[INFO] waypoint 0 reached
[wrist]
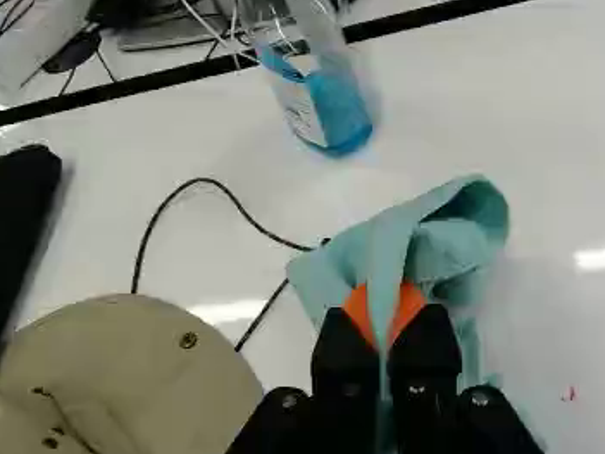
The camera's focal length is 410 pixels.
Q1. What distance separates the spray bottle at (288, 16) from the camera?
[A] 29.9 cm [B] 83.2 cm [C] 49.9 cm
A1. [A] 29.9 cm

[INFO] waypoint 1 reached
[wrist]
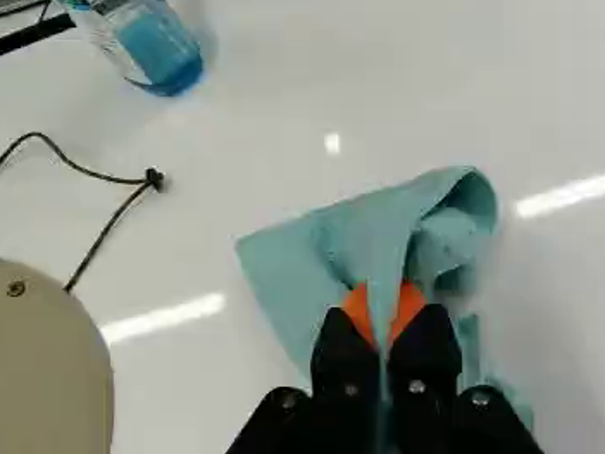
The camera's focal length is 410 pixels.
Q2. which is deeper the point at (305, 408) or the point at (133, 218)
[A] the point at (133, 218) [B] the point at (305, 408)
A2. [A] the point at (133, 218)

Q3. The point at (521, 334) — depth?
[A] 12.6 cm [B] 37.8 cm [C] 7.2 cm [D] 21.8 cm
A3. [D] 21.8 cm

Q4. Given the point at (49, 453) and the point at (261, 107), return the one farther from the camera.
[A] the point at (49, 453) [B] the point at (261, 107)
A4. [B] the point at (261, 107)

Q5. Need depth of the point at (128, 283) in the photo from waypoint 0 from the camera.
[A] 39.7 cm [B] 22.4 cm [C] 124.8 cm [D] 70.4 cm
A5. [A] 39.7 cm

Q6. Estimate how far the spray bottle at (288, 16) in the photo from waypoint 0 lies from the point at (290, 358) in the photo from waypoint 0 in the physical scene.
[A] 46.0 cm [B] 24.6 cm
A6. [B] 24.6 cm

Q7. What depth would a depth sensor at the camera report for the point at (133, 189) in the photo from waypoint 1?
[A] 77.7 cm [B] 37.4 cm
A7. [B] 37.4 cm

